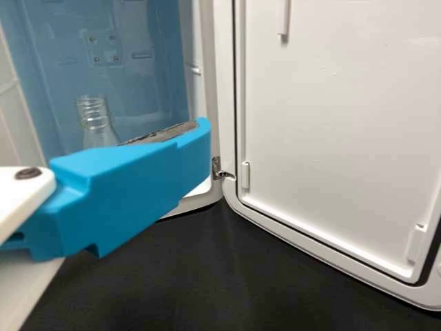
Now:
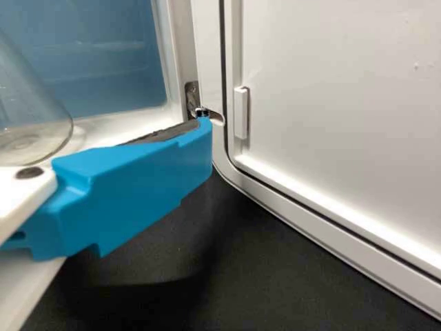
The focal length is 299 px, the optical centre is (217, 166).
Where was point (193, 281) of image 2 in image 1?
[224, 264]
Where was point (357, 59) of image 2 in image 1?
[296, 156]
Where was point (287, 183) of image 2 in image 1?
[271, 211]
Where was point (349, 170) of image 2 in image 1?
[299, 203]
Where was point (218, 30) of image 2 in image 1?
[233, 135]
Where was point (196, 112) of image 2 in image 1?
[219, 174]
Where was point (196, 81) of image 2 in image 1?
[218, 156]
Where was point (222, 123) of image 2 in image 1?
[234, 179]
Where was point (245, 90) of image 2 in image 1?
[247, 164]
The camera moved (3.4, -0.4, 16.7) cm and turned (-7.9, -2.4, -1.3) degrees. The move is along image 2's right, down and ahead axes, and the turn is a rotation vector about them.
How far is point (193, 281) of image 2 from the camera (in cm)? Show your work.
In image 1: (224, 264)
Lens distortion: small
Corrected for the turn = (224, 264) rotated by (7.9, 2.4, 1.3) degrees = (234, 220)
Disparity in y = 220 - 281 = -61 px
Pixels from centre = 220 - 166 = 54 px
Depth = (focal length * move down - pixels from centre * move ahead) / disparity = (299 * (-0.4) - 54 * 16.7) / (-61) = (-119.6 - 901.8) / (-61) = -1021.4 / (-61) = 16.7 cm
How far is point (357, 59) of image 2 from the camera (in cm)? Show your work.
In image 1: (296, 156)
Lens distortion: small
Corrected for the turn = (296, 156) rotated by (7.9, 2.4, 1.3) degrees = (311, 116)
Disparity in y = 116 - 59 = 57 px
Pixels from centre = 116 - 166 = -50 px
Depth = (focal length * move down - pixels from centre * move ahead) / disparity = (299 * (-0.4) - (-50) * 16.7) / 57 = (-119.6 - (-835)) / 57 = 715.4 / 57 = 12.6 cm
